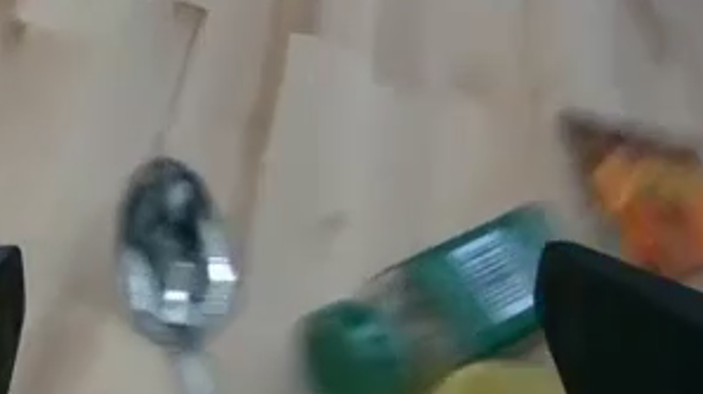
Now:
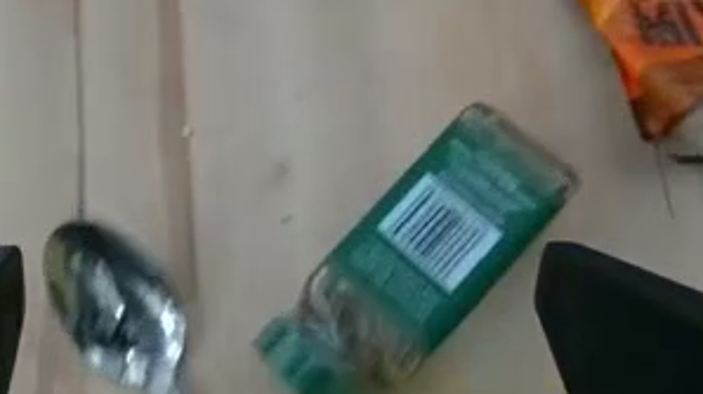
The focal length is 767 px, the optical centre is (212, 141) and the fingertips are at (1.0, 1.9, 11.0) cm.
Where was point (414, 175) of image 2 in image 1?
[477, 233]
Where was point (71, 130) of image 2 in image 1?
[160, 117]
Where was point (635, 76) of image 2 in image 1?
[644, 243]
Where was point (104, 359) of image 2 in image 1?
[145, 286]
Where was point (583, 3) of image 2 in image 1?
[601, 194]
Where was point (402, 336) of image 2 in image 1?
[451, 343]
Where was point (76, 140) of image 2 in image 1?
[162, 124]
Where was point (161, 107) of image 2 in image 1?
[246, 135]
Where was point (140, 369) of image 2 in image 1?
[179, 312]
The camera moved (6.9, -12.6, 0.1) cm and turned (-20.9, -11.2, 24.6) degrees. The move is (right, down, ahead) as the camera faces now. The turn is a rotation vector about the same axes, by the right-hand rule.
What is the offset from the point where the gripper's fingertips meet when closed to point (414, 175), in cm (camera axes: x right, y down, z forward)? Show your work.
In image 1: (477, 233)
Lens distortion: small
Corrected for the turn = (477, 233) rotated by (20.9, 11.2, -24.6) degrees = (629, -224)
Shift in y = -224 - 175 = -399 px
Pixels from centre = -224 - 141 = -365 px
Depth = (focal length · move down - pixels from centre · move ahead) / shift = (767 · (-12.6) - (-365) · 0.1) / (-399) = (-9664.2 - (-36.5)) / (-399) = -9627.7 / (-399) = 24.1 cm
Right of the camera = (x - centre x) · depth / focal length = (414 - 212) · 24.1 / 767 = 6.3 cm
Down from the camera = (y - centre y) · depth / focal length = (175 - 141) · 24.1 / 767 = 1.1 cm
From the fingertips = (right, down, depth) - fingertips = (6.3, 1.1, 24.1) - (1.0, 1.9, 11.0) = (5.3, -0.8, 13.1) cm
If I closed now, would that point be between the fingertips? no
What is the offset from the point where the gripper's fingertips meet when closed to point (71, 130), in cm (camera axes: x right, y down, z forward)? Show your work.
In image 1: (160, 117)
Lens distortion: small
Corrected for the turn = (160, 117) rotated by (20.9, 11.2, -24.6) degrees = (240, -179)
Shift in y = -179 - 130 = -309 px
Pixels from centre = -179 - 141 = -320 px
Depth = (focal length · move down - pixels from centre · move ahead) / shift = (767 · (-12.6) - (-320) · 0.1) / (-309) = (-9664.2 - (-32)) / (-309) = -9632.2 / (-309) = 31.2 cm
Right of the camera = (x - centre x) · depth / focal length = (71 - 212) · 31.2 / 767 = -5.7 cm
Down from the camera = (y - centre y) · depth / focal length = (130 - 141) · 31.2 / 767 = -0.4 cm
From the fingertips = (right, down, depth) - fingertips = (-5.7, -0.4, 31.2) - (1.0, 1.9, 11.0) = (-6.7, -2.3, 20.2) cm
If I closed now, would that point be between the fingertips? no
